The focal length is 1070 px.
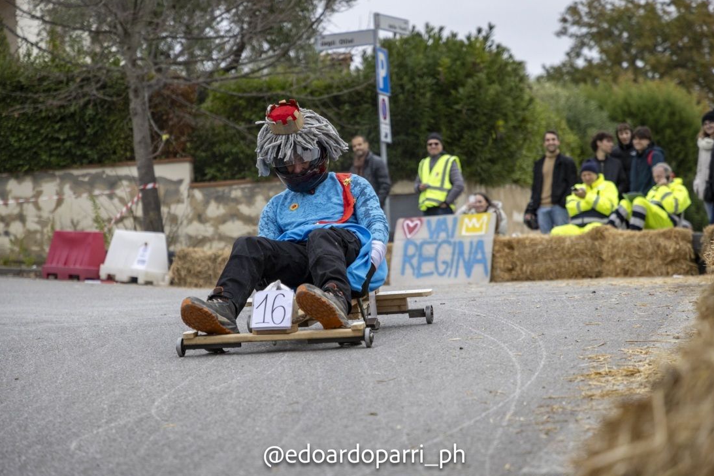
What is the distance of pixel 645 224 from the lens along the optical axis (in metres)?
13.5

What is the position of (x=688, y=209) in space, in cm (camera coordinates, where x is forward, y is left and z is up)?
(2833, -883, 75)

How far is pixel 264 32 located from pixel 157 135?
10.00ft

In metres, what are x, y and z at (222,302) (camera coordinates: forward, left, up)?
(6.58, 0.83, -0.40)

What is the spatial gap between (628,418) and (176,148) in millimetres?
16384

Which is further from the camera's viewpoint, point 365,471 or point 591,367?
point 591,367

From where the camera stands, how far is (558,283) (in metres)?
11.9

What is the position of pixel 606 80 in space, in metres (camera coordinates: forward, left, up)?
(41.75, -9.79, 6.18)

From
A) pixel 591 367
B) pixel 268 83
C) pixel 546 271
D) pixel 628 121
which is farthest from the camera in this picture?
pixel 628 121

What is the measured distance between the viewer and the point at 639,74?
46542mm

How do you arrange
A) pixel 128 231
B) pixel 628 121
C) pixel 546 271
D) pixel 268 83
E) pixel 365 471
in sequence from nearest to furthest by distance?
pixel 365 471 → pixel 546 271 → pixel 128 231 → pixel 268 83 → pixel 628 121

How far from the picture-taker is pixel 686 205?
13165mm

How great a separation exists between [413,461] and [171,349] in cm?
345

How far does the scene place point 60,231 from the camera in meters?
16.1

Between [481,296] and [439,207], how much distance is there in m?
4.42

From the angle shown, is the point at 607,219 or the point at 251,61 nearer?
the point at 607,219

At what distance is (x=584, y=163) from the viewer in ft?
44.3

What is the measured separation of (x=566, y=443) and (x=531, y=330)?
2.95 meters

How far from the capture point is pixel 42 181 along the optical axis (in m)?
18.7

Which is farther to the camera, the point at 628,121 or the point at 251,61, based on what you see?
the point at 628,121

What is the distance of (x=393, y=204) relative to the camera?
18010 millimetres

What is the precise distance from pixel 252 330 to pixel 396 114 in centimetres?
1167

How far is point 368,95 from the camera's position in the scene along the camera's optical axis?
711 inches
